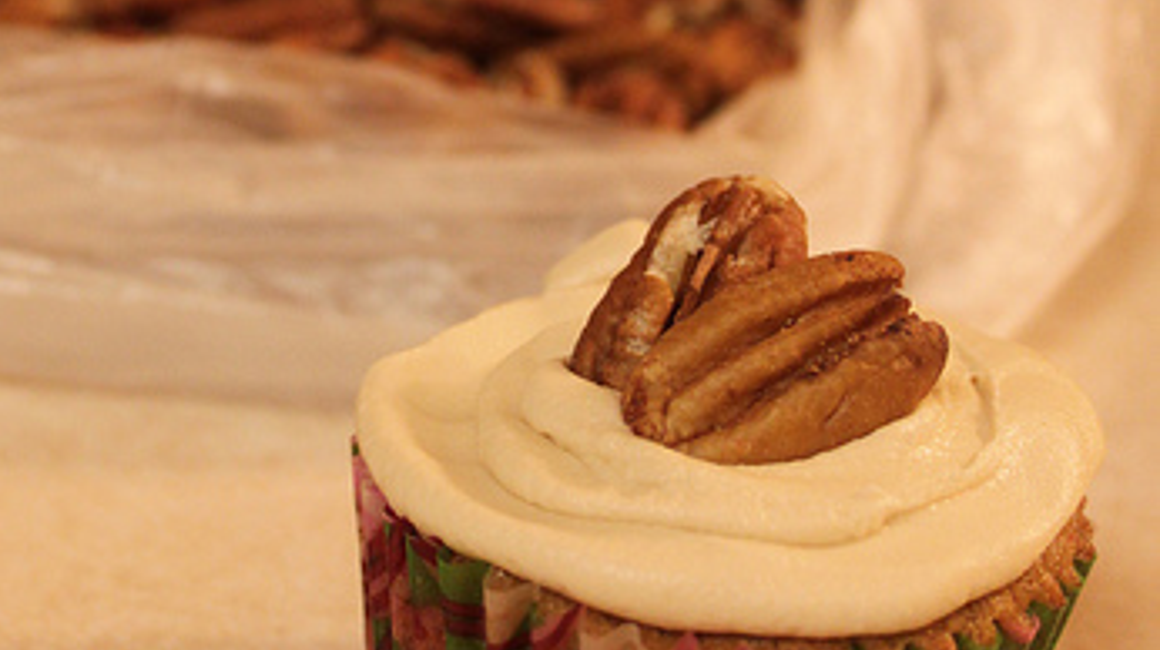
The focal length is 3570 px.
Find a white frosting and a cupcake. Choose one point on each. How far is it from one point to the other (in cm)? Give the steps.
White frosting: at (699, 517), depth ≈ 32.0 cm
Cupcake: at (712, 581), depth ≈ 31.6 cm
Gap in the image plane ≈ 0.5 cm
Depth gap = 32.0 − 31.6 = 0.4 cm
Total distance = √(gap in the image plane² + depth gap²) = √(0.5² + 0.4²) = 0.6 cm
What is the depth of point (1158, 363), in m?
0.446
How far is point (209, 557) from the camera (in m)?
0.383
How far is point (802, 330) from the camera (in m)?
0.332
